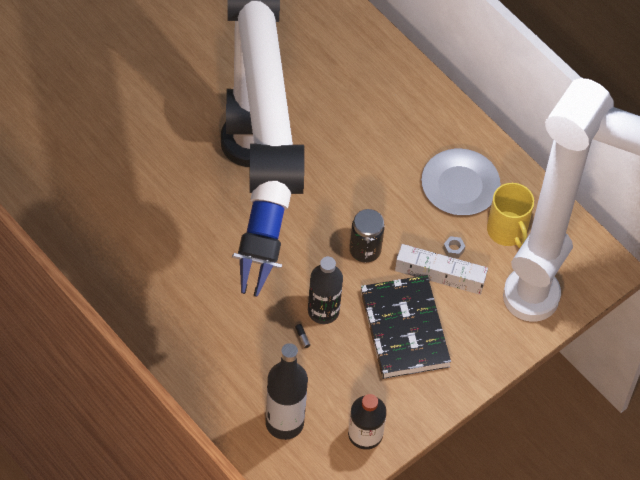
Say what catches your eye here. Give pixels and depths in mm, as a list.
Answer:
- box (441, 269): 4340 mm
- book (405, 326): 4298 mm

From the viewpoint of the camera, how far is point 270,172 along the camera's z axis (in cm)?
403.0

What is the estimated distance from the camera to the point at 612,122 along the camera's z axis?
12.434ft

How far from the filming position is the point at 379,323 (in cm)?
429.9

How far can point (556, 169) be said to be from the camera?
12.824 feet

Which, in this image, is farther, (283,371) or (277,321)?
(277,321)

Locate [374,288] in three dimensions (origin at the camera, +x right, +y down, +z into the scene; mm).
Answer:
(110, 98, 4340)

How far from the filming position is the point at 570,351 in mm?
5069

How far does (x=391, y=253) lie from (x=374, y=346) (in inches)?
8.70

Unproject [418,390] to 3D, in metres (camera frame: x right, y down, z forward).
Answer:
(0.195, 0.298, 4.253)

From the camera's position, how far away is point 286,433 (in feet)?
13.65

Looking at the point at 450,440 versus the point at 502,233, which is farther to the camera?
the point at 450,440

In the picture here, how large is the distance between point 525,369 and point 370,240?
403mm

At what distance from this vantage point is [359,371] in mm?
4269

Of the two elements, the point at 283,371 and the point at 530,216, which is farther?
the point at 530,216

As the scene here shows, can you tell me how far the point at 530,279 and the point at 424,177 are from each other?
0.39 metres

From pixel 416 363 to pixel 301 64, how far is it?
30.30 inches

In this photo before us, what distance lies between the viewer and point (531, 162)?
14.895ft
